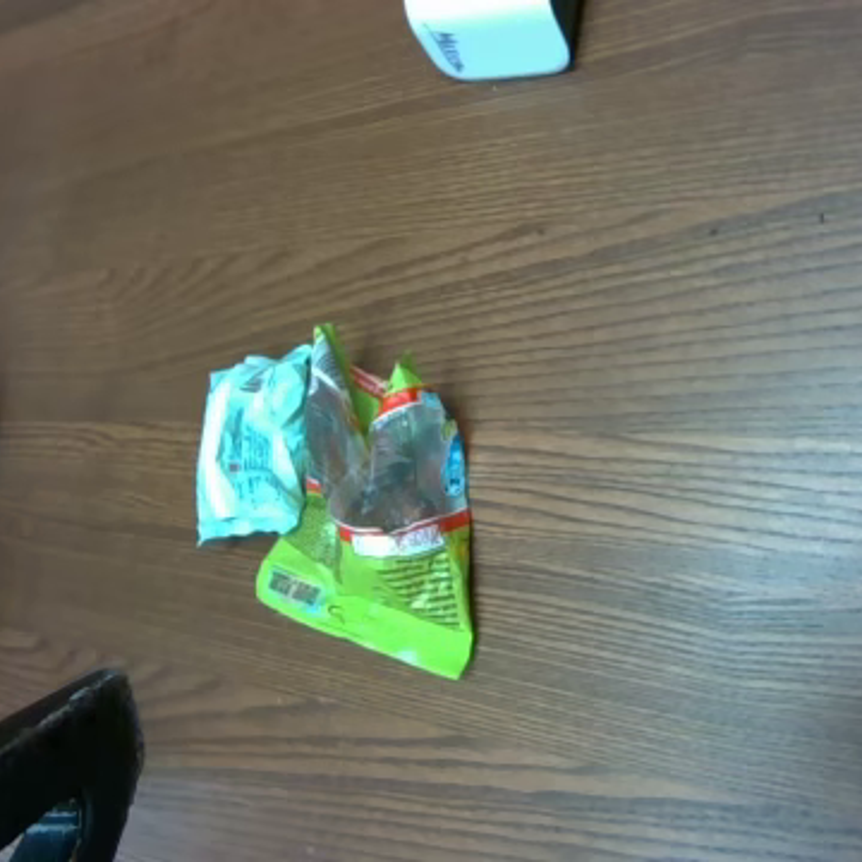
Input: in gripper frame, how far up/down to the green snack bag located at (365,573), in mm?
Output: Move the gripper 169 millimeters down.
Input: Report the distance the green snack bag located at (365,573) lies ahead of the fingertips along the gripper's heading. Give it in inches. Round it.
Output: Something like 11 inches.
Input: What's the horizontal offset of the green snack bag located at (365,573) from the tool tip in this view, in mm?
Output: That's 78 millimeters left.
